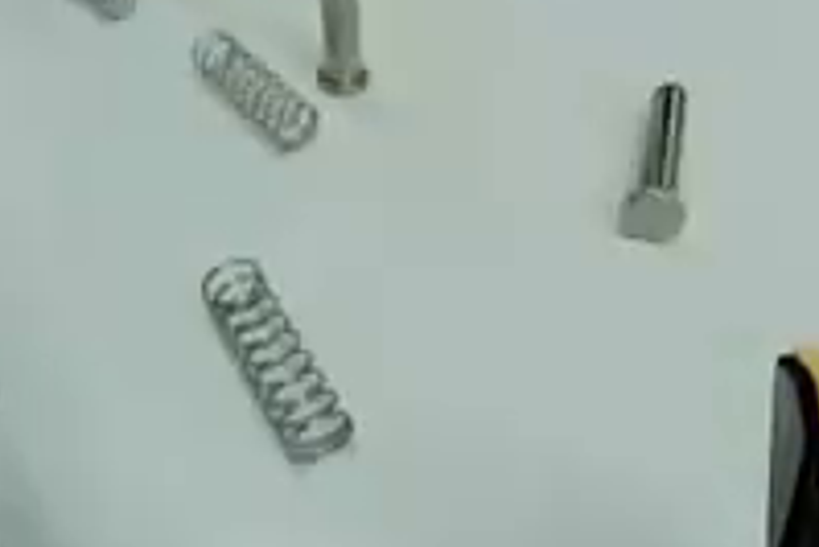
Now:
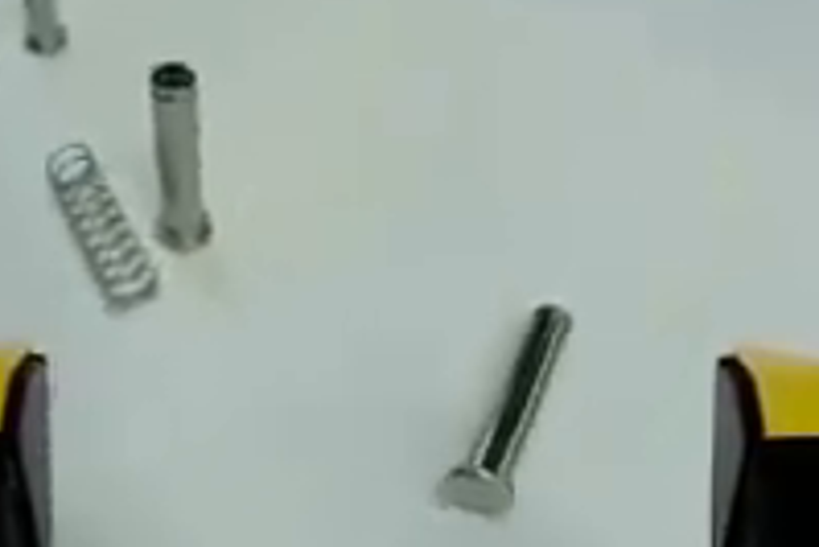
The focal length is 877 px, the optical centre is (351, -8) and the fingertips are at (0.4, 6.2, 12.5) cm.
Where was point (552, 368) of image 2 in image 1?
[682, 122]
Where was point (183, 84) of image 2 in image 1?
out of view
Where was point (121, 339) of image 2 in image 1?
[299, 167]
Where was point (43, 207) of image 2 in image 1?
[193, 91]
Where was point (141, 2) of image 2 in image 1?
out of view
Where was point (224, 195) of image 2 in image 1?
[362, 57]
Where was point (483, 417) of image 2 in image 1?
[634, 169]
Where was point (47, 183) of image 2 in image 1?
[194, 72]
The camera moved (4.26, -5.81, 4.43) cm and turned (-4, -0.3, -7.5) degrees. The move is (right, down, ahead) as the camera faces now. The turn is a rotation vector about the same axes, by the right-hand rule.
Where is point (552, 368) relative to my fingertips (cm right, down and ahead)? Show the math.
Same point in image 1: (682, 122)
Lens distortion: too large to triangulate
Estimated depth ≈ 20.3 cm
Right of the camera ≈ 5.1 cm
Down from the camera ≈ 9.5 cm
From the fingertips = (right, down, depth) - fingertips = (5.1, 9.5, 20.3) - (0.4, 6.2, 12.5) = (4.7, 3.3, 7.8) cm
Would closing now pinch that exact spot? no
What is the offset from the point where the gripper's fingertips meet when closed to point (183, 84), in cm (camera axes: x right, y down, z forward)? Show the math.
Same point in image 1: out of view, so can't triangulate
Estimated depth ≈ 20.8 cm
Right of the camera = (x - centre x) × depth / focal length = (183 - 351) × 20.8 / 877 = -4.0 cm
Down from the camera = (y - centre y) × depth / focal length = (84 - (-8)) × 20.8 / 877 = 2.2 cm
From the fingertips = (right, down, depth) - fingertips = (-4.0, 2.2, 20.8) - (0.4, 6.2, 12.5) = (-4.4, -4.0, 8.3) cm
Would closing now pinch that exact spot? no
